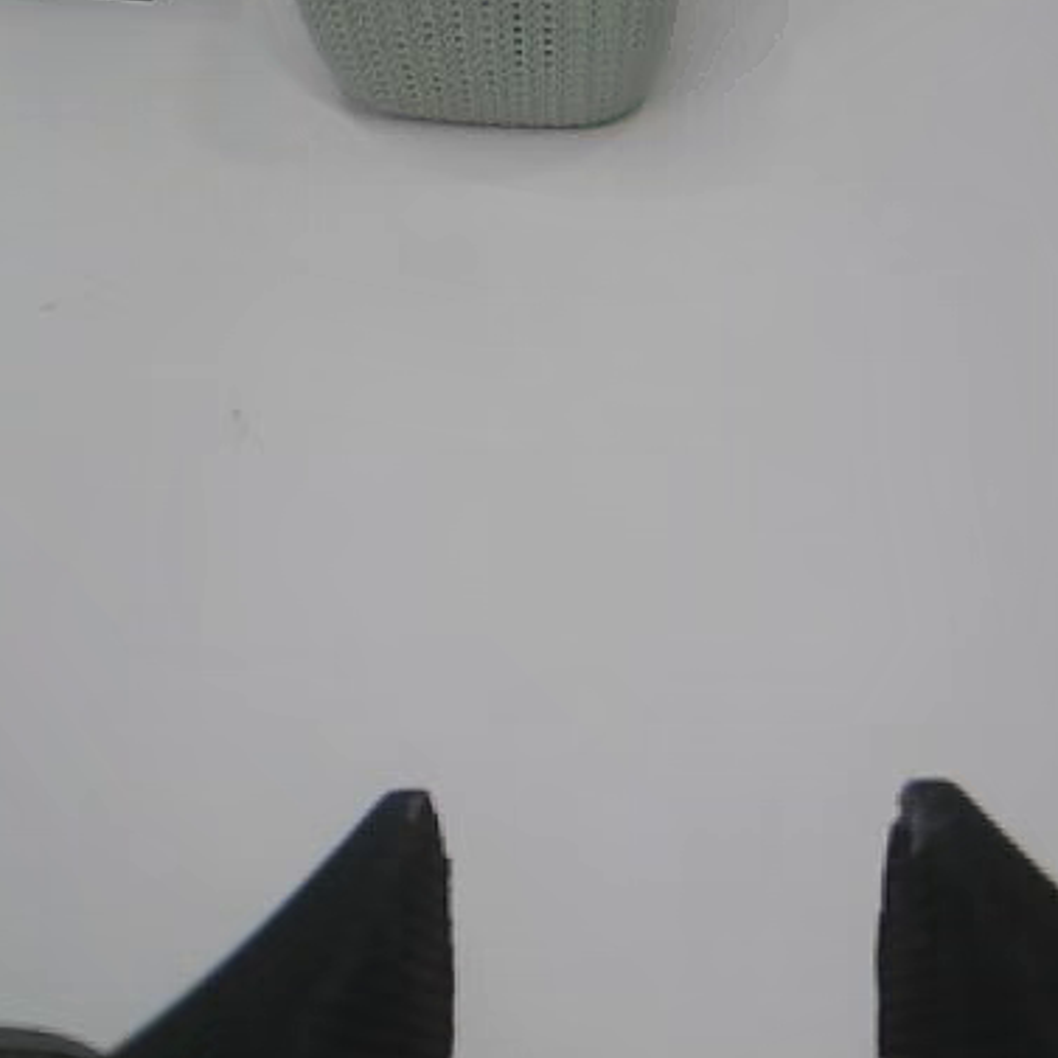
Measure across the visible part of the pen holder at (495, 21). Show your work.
Real size ≈ 13.0 cm
Opposite edges: (307, 21), (669, 21)
Size in the image = 669 - 307 = 362 px
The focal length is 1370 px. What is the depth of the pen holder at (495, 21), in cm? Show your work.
Depth = focal length × real size / size in the image = 1370 × 13.0 / 362 = 49.2 cm
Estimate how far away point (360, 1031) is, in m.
0.088
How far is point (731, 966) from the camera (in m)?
0.341
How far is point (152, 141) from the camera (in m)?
0.515
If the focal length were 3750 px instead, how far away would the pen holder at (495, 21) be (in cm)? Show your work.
Depth = focal length × real size / size in the image = 3750 × 13.0 / 362 = 134.7 cm
